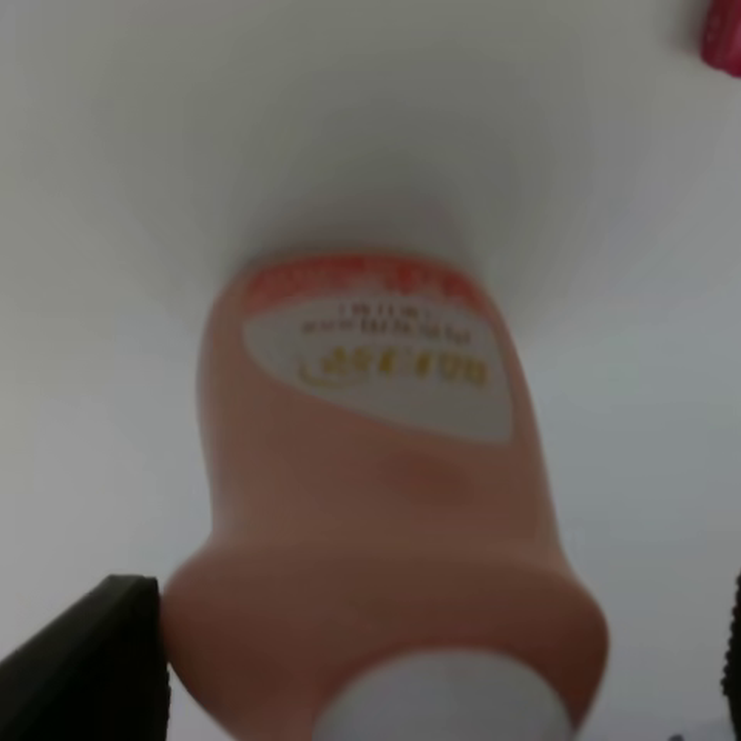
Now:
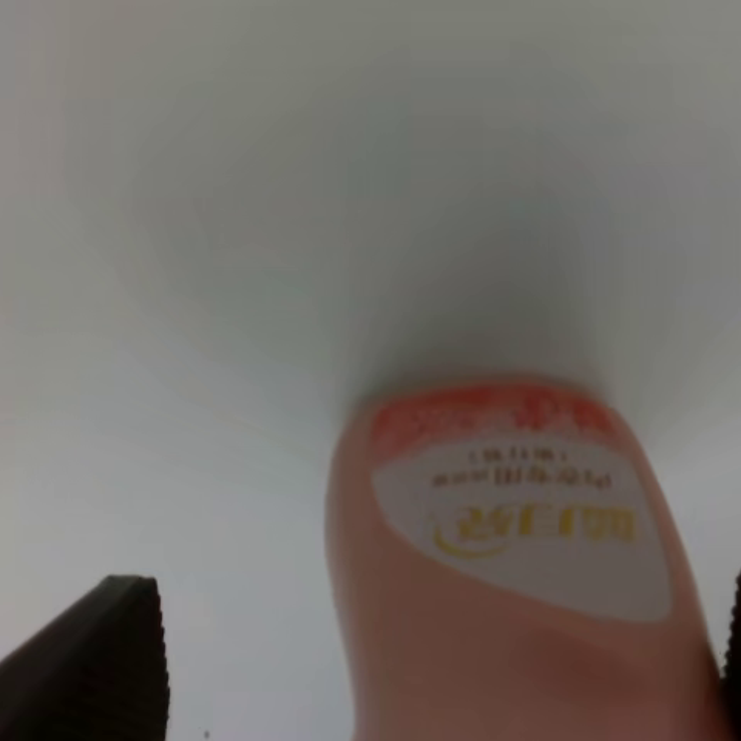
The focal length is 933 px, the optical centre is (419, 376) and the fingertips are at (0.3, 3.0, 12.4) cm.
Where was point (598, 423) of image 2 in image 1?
[464, 293]
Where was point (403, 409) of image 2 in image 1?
[280, 271]
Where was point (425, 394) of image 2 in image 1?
[302, 260]
